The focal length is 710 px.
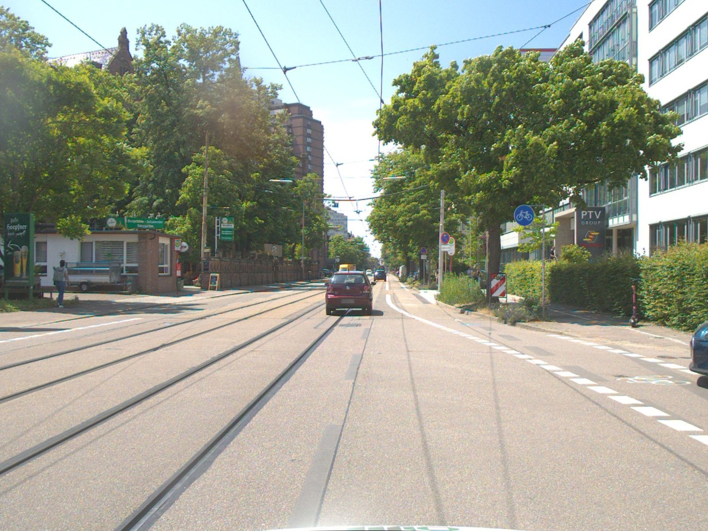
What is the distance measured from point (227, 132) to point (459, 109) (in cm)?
4273

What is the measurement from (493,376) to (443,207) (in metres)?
53.2

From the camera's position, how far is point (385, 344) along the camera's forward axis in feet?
48.8

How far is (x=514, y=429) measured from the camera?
7040mm

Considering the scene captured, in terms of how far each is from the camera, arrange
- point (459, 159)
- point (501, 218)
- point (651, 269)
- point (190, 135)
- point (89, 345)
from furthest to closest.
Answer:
point (190, 135) → point (501, 218) → point (459, 159) → point (651, 269) → point (89, 345)

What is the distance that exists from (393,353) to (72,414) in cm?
684

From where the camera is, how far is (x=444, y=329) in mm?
19053

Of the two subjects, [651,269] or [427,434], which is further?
[651,269]

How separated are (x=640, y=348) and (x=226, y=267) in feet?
147

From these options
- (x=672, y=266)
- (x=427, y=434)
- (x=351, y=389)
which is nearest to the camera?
(x=427, y=434)

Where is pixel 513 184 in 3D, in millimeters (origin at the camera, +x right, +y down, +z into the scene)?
(4732, -2277, 21046)

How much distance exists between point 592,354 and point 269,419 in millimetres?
7761

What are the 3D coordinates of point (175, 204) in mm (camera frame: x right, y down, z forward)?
(-15717, -5134, 63315)

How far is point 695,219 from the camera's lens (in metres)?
35.5

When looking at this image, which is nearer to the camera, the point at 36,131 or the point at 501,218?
the point at 501,218

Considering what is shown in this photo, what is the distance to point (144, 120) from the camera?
64719 mm

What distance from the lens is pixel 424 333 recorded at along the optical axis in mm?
17710

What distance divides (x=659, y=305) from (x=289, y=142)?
6350 centimetres

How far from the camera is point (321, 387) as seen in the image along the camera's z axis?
372 inches

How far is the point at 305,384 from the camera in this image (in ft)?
31.6

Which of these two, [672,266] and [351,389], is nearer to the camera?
[351,389]

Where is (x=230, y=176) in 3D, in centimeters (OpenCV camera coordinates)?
(-976, -671, 5669)

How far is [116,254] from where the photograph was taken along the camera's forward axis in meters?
41.4
